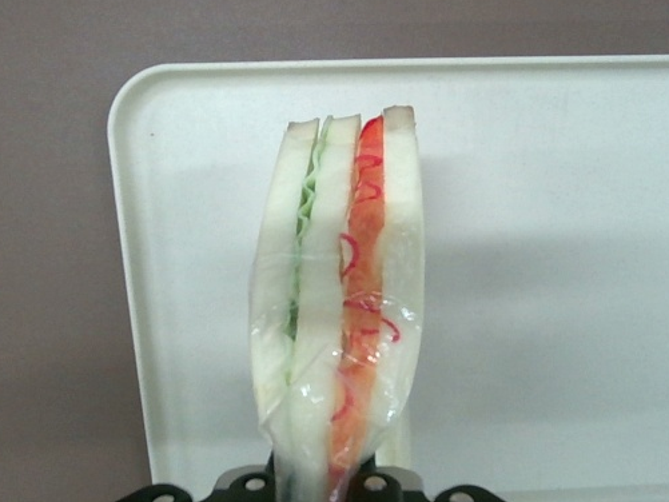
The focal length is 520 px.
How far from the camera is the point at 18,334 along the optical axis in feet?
0.980

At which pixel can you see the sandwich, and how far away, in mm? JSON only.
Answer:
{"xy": [337, 338], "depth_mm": 128}

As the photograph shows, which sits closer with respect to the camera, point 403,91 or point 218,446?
point 403,91

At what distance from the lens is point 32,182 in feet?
0.935

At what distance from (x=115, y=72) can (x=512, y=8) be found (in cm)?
20.3

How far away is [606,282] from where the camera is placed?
0.280 metres

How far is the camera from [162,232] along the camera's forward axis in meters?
0.284

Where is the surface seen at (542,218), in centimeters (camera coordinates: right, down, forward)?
(11.4, -1.8, 27.6)

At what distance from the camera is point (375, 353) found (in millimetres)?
126

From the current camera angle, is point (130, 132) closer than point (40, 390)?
Yes

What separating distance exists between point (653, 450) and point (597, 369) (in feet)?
0.220

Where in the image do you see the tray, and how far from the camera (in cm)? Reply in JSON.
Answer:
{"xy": [580, 273], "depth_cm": 28.0}

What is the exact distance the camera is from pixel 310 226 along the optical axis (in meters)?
0.145

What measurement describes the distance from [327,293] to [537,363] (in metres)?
0.203

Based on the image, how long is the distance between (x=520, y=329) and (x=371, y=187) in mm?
176

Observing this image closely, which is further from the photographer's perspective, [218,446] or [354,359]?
[218,446]

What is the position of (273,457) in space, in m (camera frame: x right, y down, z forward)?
(-0.015, 0.052, 0.129)

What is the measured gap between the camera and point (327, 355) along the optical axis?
12.6cm

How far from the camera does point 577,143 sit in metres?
0.269
